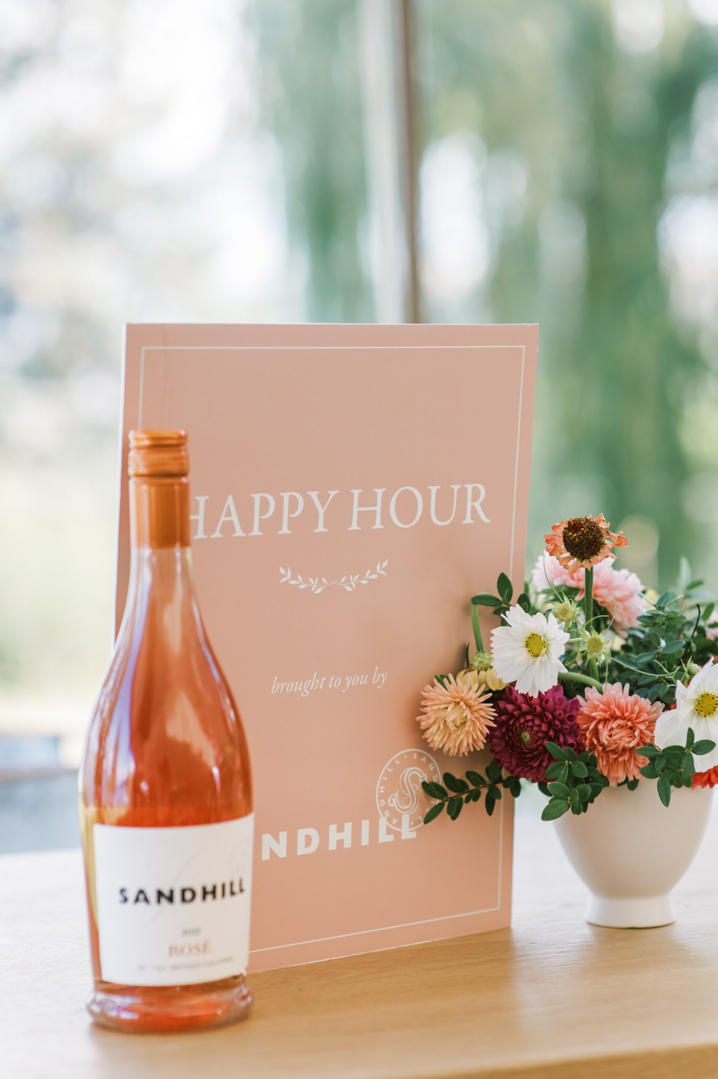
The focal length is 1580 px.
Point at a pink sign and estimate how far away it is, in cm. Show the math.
Position in the image: (347, 598)
Endpoints: (329, 326), (372, 947)
Span in the image = sqrt((372 - 329)^2 + (947 - 326)^2) = 622 px
Real span ≈ 35.5 cm
Depth = focal length * real span / span in the image = 1580 * 35.5 / 622 = 90.2 cm
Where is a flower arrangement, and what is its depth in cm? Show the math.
Position in the image: (580, 684)
Endpoints: (424, 783), (711, 602)
Span in the image = sqrt((711 - 424)^2 + (783 - 602)^2) = 339 px
Real span ≈ 19.4 cm
Depth = focal length * real span / span in the image = 1580 * 19.4 / 339 = 90.4 cm
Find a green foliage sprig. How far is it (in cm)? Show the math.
Position in the image: (470, 791)
Endpoints: (426, 815), (517, 779)
Span in the image = sqrt((517 - 426)^2 + (815 - 779)^2) = 98 px
Real span ≈ 5.8 cm
Depth = focal length * real span / span in the image = 1580 * 5.8 / 98 = 93.5 cm
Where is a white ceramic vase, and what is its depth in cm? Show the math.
Position in the image: (635, 852)
Endpoints: (586, 920), (680, 788)
Span in the image = sqrt((680 - 586)^2 + (920 - 788)^2) = 162 px
Real span ≈ 9.5 cm
Depth = focal length * real span / span in the image = 1580 * 9.5 / 162 = 92.7 cm
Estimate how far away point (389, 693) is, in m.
0.909
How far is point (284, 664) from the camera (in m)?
0.880
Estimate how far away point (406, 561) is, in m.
0.914
